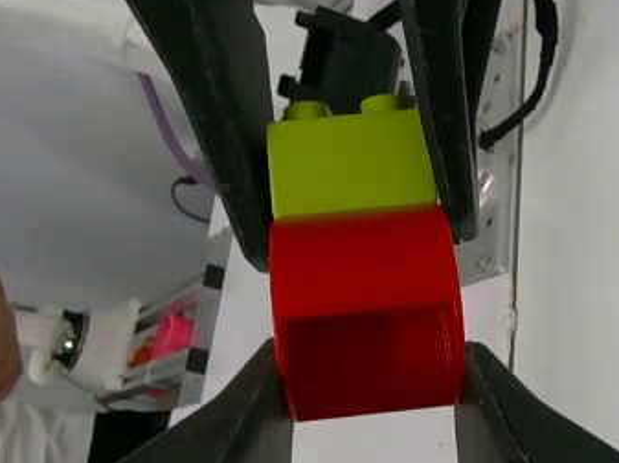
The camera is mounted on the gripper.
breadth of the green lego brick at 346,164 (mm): 19
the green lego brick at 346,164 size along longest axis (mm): 31
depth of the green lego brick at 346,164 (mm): 139
